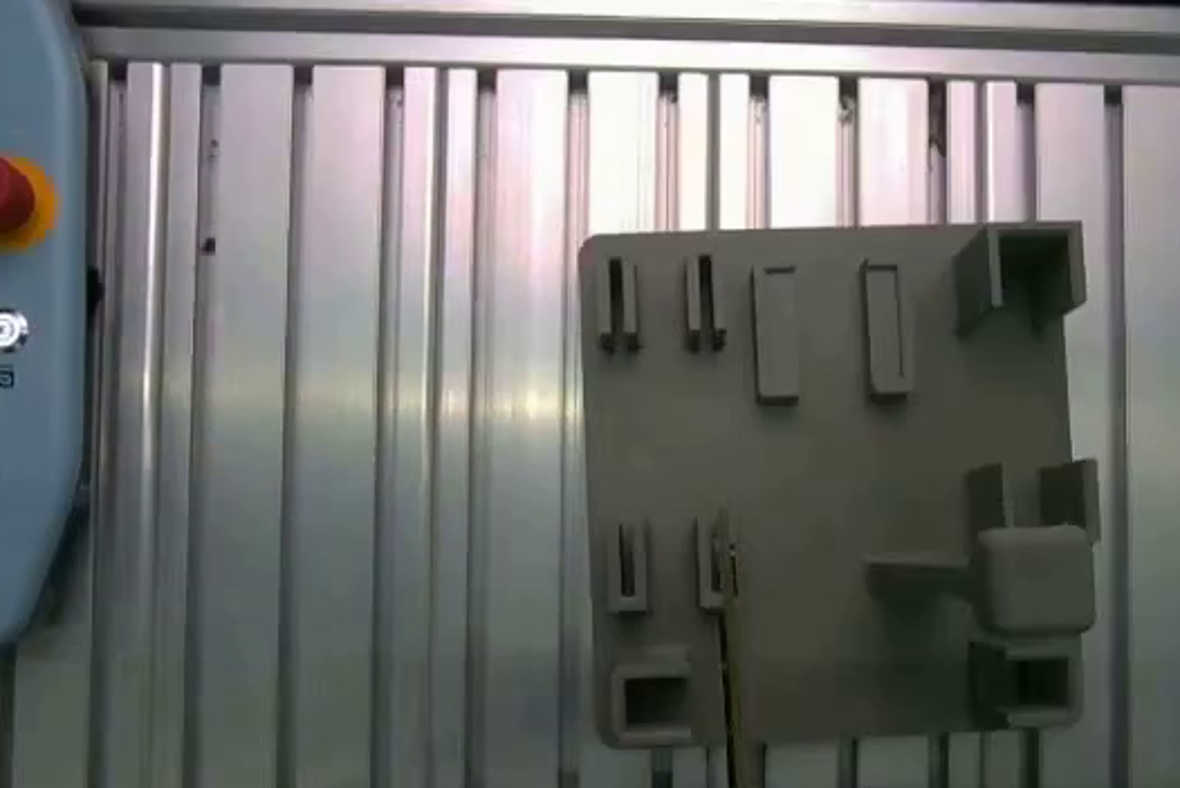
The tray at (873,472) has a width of eight inches.
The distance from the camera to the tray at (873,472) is fifteen inches.
